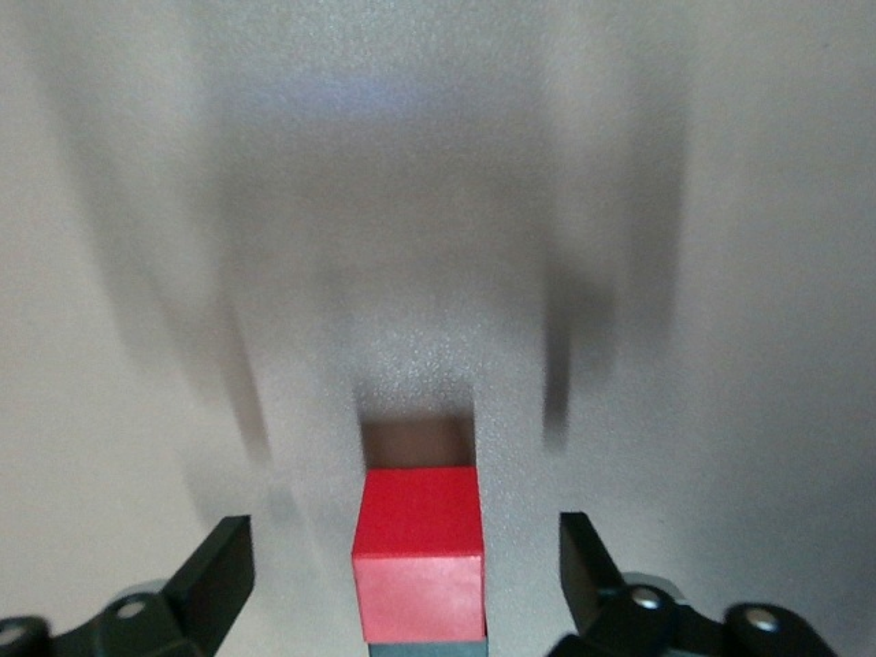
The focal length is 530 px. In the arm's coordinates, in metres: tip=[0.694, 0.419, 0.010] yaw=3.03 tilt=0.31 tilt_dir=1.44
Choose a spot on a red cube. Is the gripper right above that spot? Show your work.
Red cube: pixel (418, 549)
Spot straight below the gripper: (406, 523)
Error right in the picture ≈ 0.005 m
Error up in the picture ≈ 0.015 m (measured parallel to the ground, though from here the point appears below the landing spot)
Picture right, in the arm's axes = (cos(yaw), sin(yaw)) = (cos(3.03), sin(3.03)) = (-0.994, 0.111)
Picture up, in the arm's axes = (-sin(yaw), cos(yaw)) = (-0.111, -0.994)
Move = error right × picture right + error up × picture up = 0.005 × (-0.994, 0.111) + 0.015 × (-0.111, -0.994) = (-0.007, -0.014) m
New position = tip + move = (0.694, 0.419) + (-0.007, -0.014) = (0.687, 0.405) m
Distance to move = √((-0.007)² + (-0.014)²) = 0.016 m
Lined up (within 0.02 m)? 0.016 < 0.02, so yes
